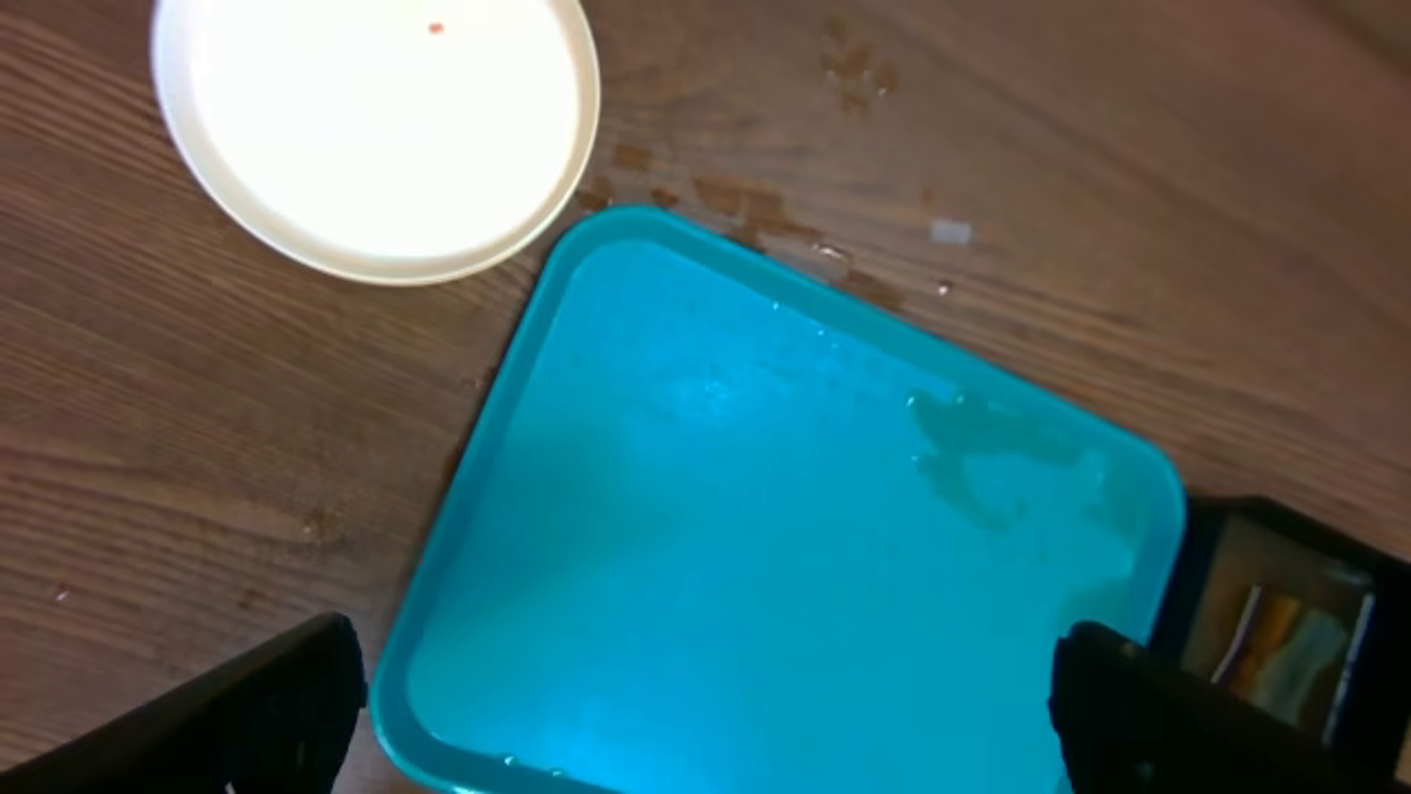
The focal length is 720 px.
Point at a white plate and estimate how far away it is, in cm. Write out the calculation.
Location: (384, 120)
Opposite edges: (177, 142), (591, 142)
Apparent span = 591 - 177 = 414 px
True span ≈ 17.9 cm
Distance = focal length × true span / apparent span = 720 × 17.9 / 414 = 31.1 cm
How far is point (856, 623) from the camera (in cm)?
40.3
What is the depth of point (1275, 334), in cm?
47.6
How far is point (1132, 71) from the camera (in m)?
0.45
